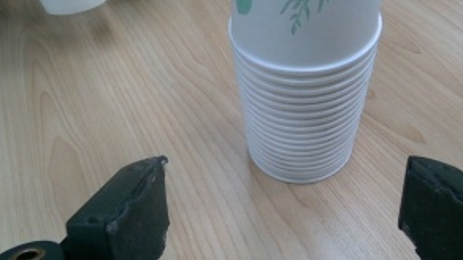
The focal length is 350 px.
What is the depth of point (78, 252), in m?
0.07
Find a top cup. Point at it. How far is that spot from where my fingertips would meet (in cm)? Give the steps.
Where the fingertips would meet: at (283, 180), depth ≈ 11.2 cm
Top cup: at (305, 11), depth ≈ 12.7 cm
Forward = object depth − fingertip depth = 12.7 − 11.2 = 1.5 cm
Right of the fingertips ≈ 0.9 cm
Down from the fingertips ≈ -6.1 cm
Distance = √(forward² + right² + down²) = √(1.5² + 0.9² + (-6.1)²) = 6.3 cm
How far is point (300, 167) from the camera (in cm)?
20.8
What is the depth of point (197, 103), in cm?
27.1
